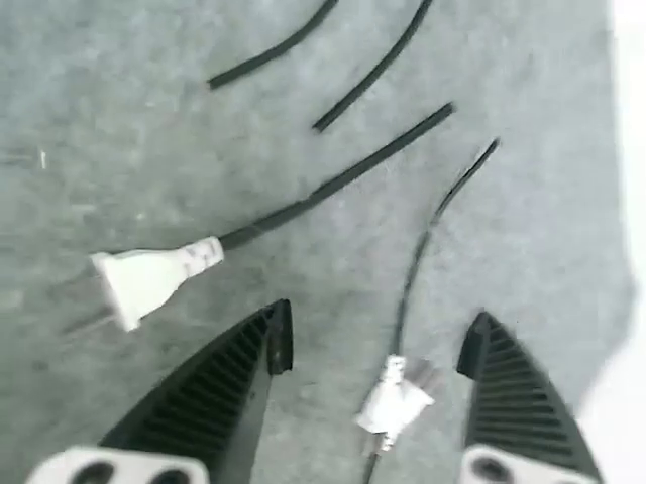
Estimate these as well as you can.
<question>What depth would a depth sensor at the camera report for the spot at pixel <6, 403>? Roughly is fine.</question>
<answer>Approximately 0.13 m.</answer>
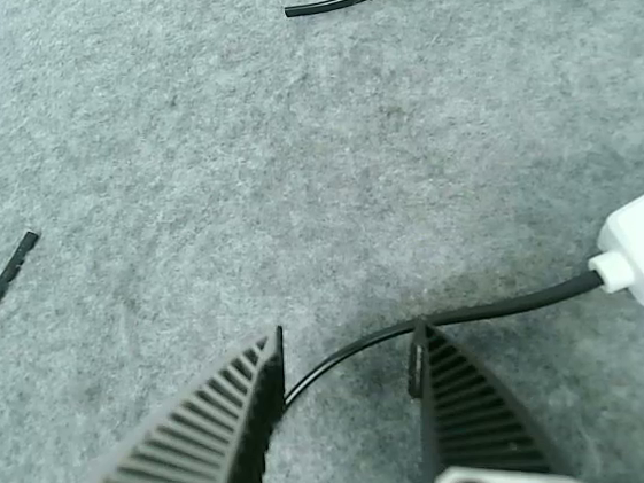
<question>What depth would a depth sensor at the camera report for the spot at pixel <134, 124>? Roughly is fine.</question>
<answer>Approximately 0.25 m.</answer>
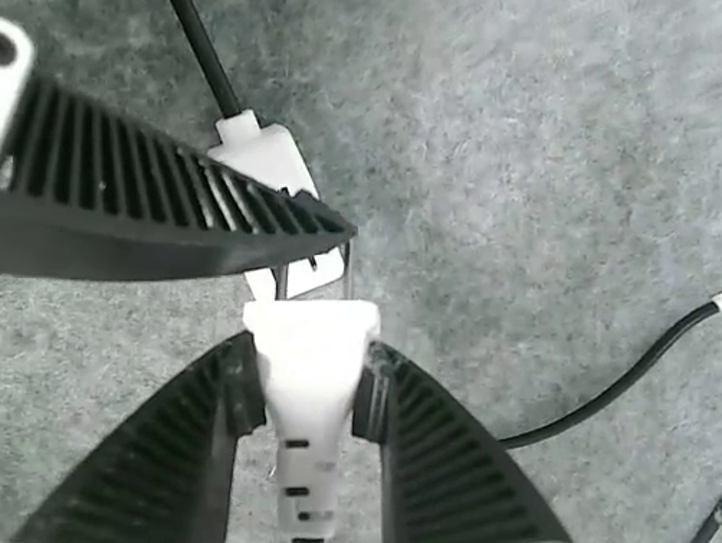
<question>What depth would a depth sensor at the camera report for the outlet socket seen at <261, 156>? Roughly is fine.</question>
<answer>Approximately 0.19 m.</answer>
